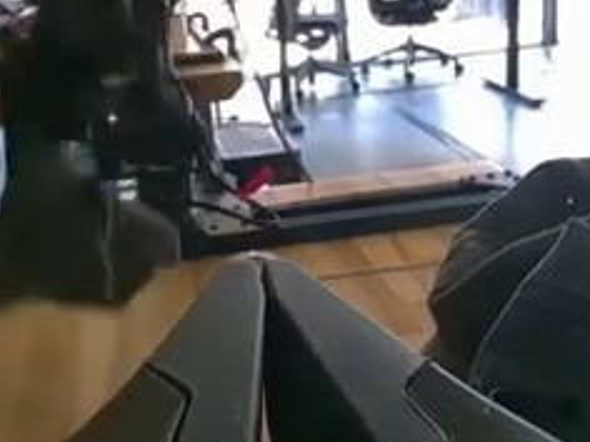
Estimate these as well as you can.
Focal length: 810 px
i need the depth for the point at (378, 263)
(Unit: millimeters) No need to be exact.
=> 744 mm
Estimate how far from the lens the point at (378, 21) is. (Unit: millimeters) No need to be exact.
=> 4195 mm
The point at (421, 413) vs the point at (446, 188): is the first one farther from the camera? True or false?
=> false
Say which is nearer to the lens: the point at (323, 43) or the point at (211, 415).
=> the point at (211, 415)
What depth does the camera see the point at (96, 428) at? (Unit: millimeters) No need to be exact.
=> 64 mm
How far is the point at (378, 21) away from the point at (446, 188)? (Unit: millimeters) No need to be exact.
=> 3475 mm
